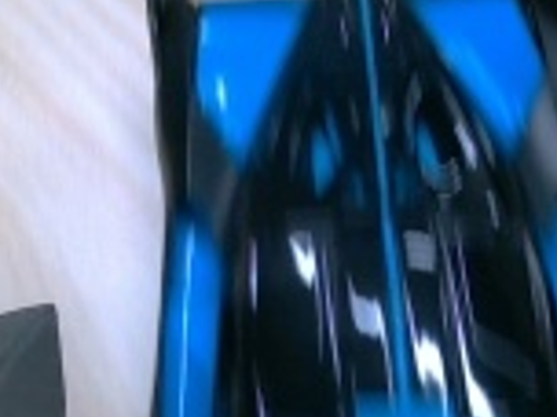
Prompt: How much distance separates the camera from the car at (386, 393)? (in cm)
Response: Roughly 9.5 centimetres.

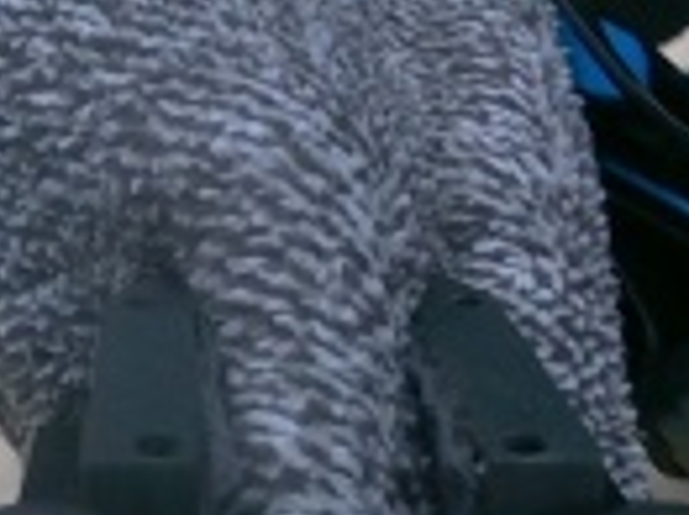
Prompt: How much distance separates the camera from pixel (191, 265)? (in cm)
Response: Roughly 9.4 centimetres.

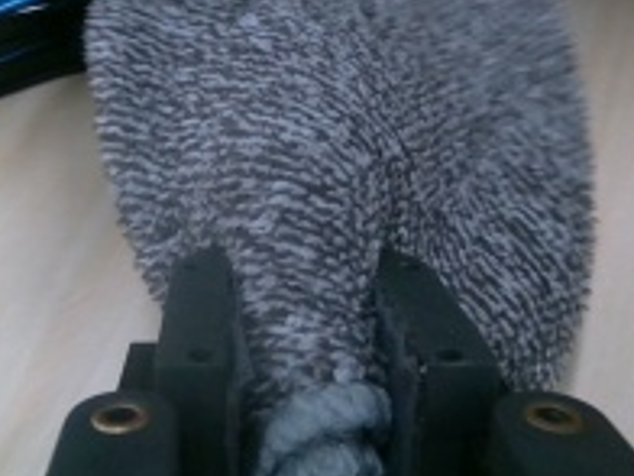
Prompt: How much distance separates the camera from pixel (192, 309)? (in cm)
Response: Roughly 8.5 centimetres.

